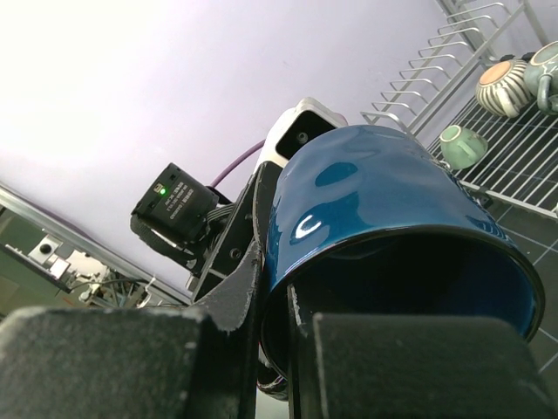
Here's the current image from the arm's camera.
In the photo, is the pale green cup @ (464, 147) right or left of the dark blue mug? right
Is a finger opening of 6 cm wide enough for the pale green cup? (Y/N) N
The pale green cup is fixed in place. Closer to the camera or farther from it: which way does the dark blue mug have to go to reach it? farther
In screen terms, is the dark blue mug up or down from the pale green cup? down
